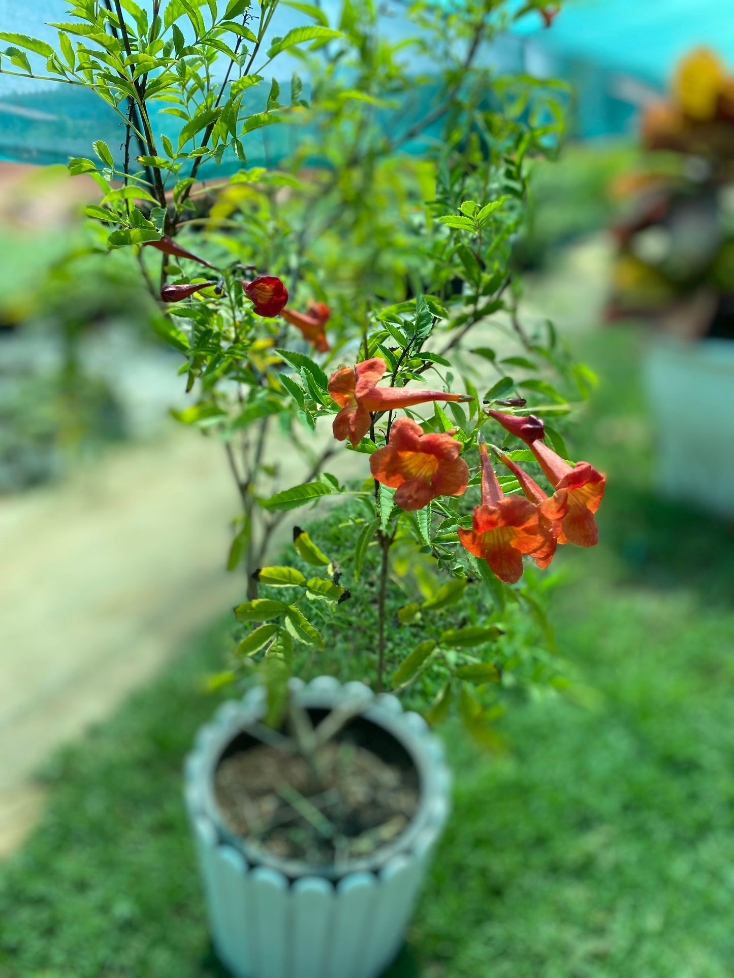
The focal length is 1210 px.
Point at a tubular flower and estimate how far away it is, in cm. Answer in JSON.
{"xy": [372, 397], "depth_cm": 45.8}
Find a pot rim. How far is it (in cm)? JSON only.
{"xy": [374, 714], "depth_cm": 99.8}
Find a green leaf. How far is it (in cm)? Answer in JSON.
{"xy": [300, 37], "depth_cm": 51.8}
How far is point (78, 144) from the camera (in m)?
0.578
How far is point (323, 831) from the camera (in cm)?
92.7
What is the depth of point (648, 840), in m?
1.093
